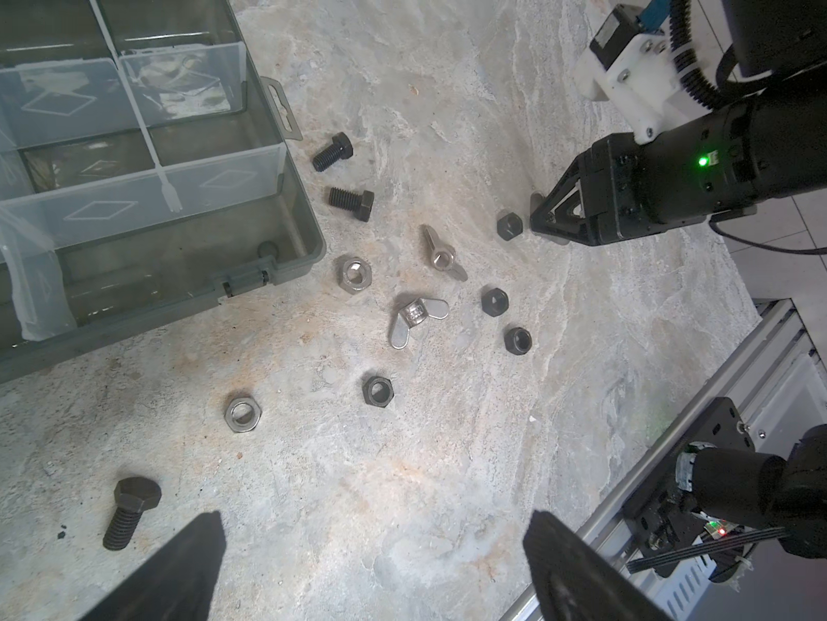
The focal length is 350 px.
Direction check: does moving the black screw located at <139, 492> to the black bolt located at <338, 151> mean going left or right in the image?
right

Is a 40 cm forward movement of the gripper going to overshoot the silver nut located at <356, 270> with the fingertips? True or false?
true

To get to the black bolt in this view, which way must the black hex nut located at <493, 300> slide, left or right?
left

